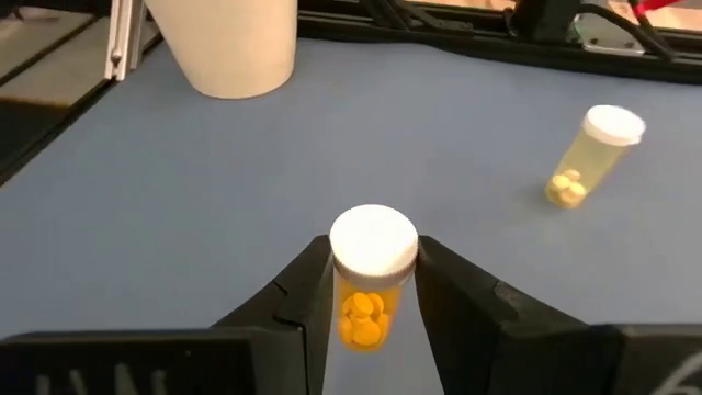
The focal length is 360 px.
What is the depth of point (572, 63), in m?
0.331
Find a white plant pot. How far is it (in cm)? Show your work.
Location: (228, 44)
Edges: (170, 49), (295, 49)
Size in pixels = 295 − 170 = 125 px
Actual size ≈ 9.8 cm
Depth = focal length × actual size ÷ size in pixels = 360 × 9.8 ÷ 125 = 28.2 cm
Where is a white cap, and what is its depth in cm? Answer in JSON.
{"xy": [614, 124], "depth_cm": 18.9}
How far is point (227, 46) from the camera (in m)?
0.261
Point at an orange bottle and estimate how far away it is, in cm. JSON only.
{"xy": [371, 288], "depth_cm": 10.3}
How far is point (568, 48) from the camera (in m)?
0.325
